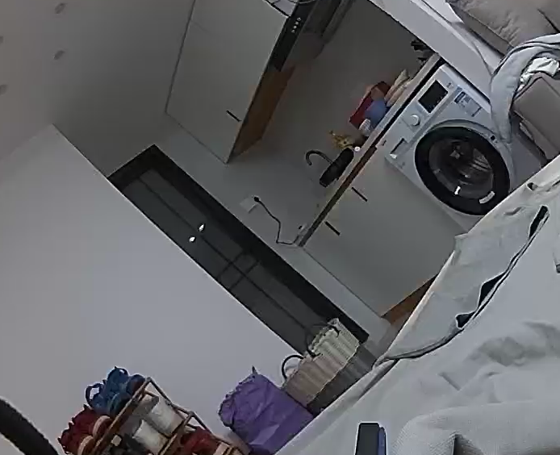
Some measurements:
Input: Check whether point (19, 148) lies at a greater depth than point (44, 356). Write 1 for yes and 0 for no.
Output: 1
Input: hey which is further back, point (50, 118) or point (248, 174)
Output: Point (248, 174).
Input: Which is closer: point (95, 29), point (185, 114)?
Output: Point (95, 29).
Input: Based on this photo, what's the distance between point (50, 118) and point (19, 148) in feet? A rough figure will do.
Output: 1 ft.
